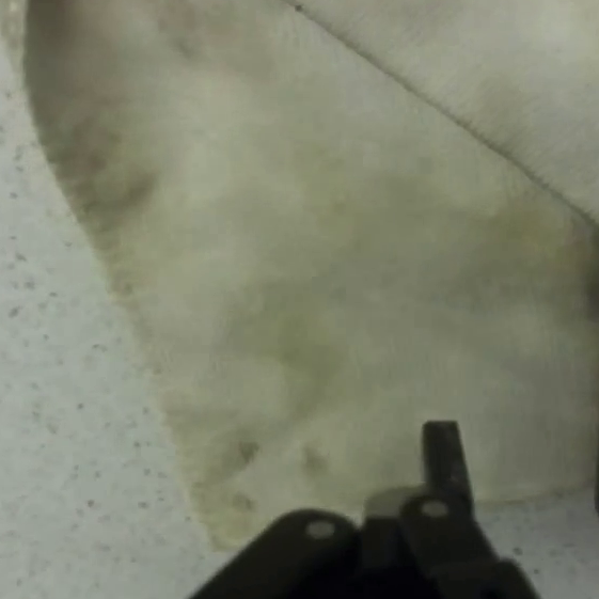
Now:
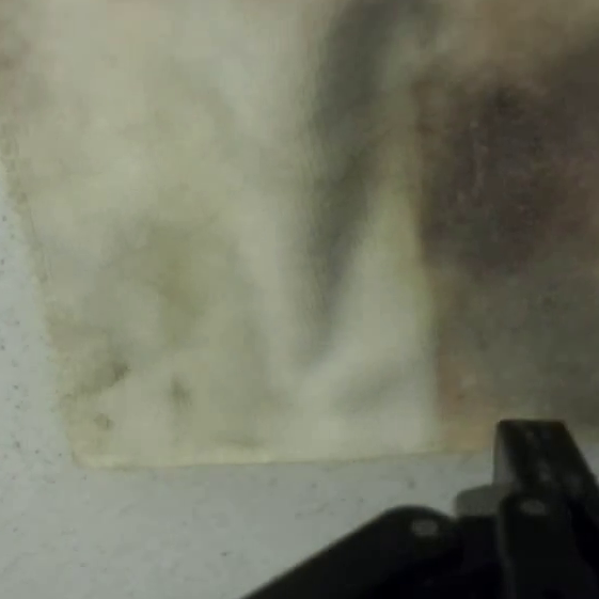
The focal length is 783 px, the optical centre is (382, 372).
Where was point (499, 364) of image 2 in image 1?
hidden
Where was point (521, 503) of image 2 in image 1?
on the gripper
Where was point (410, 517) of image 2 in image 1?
on the gripper
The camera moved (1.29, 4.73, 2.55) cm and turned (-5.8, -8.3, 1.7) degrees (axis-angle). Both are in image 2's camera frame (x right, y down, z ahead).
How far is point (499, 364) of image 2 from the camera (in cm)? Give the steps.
Match in image 1: hidden, so can't triangulate
Depth by eye ≈ 23.8 cm
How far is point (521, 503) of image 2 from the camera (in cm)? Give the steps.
Match in image 1: it moves with the camera, so can't triangulate
Depth by eye ≈ 12.8 cm
